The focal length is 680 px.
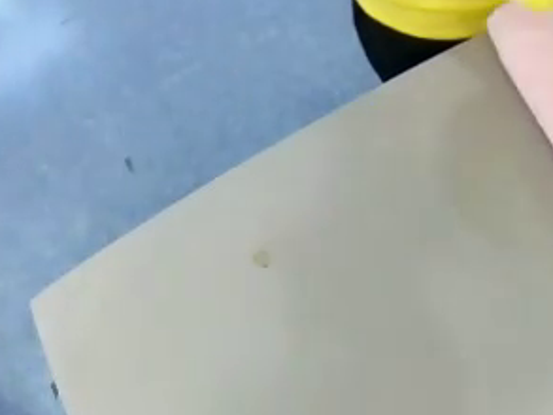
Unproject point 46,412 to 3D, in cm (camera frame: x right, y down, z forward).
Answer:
(-62.2, 51.3, 168.9)

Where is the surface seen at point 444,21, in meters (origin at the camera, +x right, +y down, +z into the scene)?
(0.174, -0.204, 0.709)

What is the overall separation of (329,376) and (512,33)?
1.195 feet

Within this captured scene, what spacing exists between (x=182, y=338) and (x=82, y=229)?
1238 mm

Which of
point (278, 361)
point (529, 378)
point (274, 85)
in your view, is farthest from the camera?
point (274, 85)

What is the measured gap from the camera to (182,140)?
180.4 cm

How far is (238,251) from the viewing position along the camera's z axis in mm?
672

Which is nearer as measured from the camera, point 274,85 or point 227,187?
point 227,187

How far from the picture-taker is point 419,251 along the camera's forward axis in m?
0.619

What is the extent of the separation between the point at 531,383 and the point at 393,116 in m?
0.293

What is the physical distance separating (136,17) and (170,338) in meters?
1.547

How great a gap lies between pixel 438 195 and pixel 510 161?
7.7 centimetres

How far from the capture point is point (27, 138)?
6.505 feet

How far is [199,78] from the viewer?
1853 millimetres

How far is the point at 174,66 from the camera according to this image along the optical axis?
6.207 feet

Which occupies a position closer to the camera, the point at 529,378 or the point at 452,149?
the point at 529,378

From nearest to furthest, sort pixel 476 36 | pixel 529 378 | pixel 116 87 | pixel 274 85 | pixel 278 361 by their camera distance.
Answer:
1. pixel 529 378
2. pixel 278 361
3. pixel 476 36
4. pixel 274 85
5. pixel 116 87

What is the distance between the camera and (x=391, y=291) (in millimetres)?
615

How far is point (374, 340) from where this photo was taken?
60.4cm

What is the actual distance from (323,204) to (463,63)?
8.03 inches

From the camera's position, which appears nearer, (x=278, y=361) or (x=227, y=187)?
(x=278, y=361)

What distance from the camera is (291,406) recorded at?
606 mm

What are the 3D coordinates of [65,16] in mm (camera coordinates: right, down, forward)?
(-692, -626, 2107)
